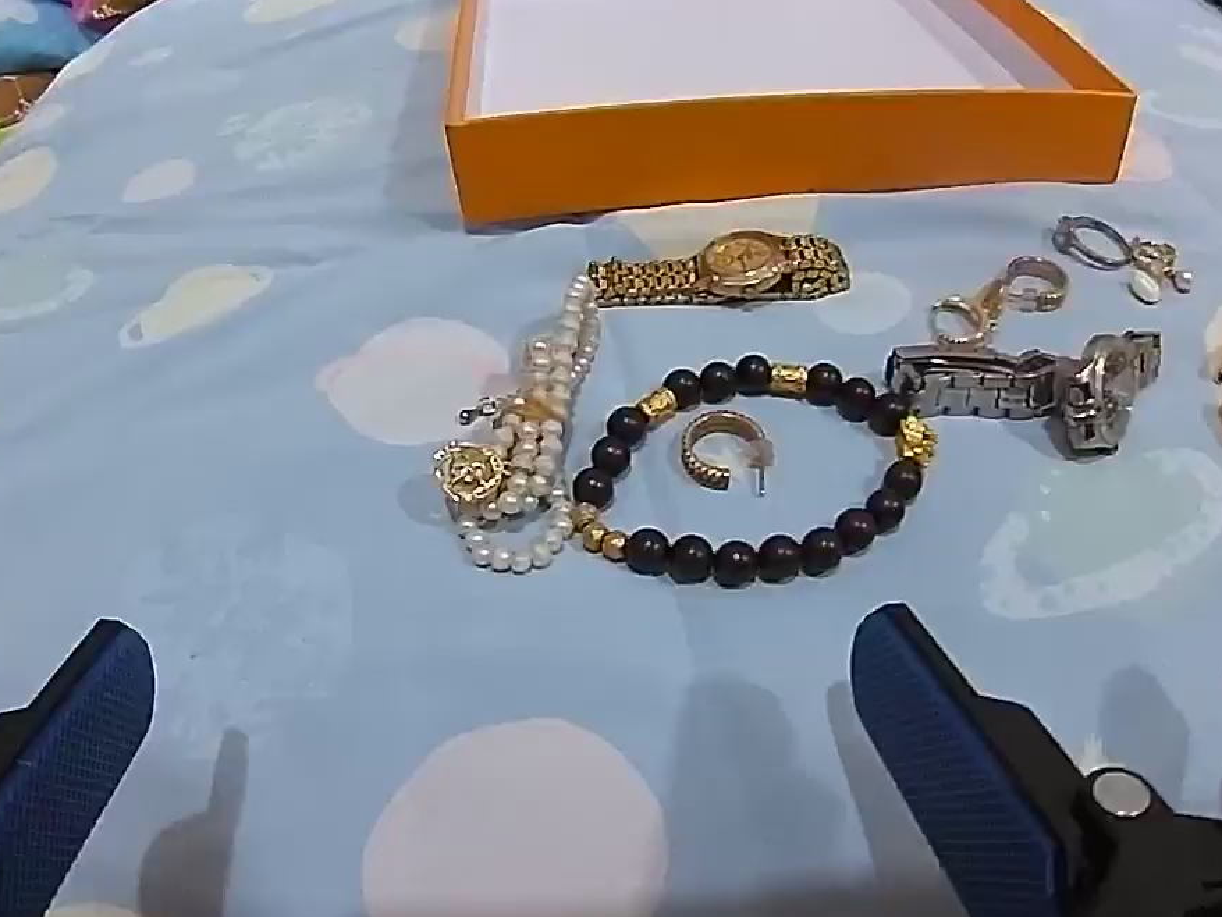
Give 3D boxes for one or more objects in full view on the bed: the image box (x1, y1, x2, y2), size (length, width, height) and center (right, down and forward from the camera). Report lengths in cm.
silver wristwatch: [885, 331, 1162, 455], [7.3, 2.7, 1.8], [9.6, -1.2, 16.5] cm

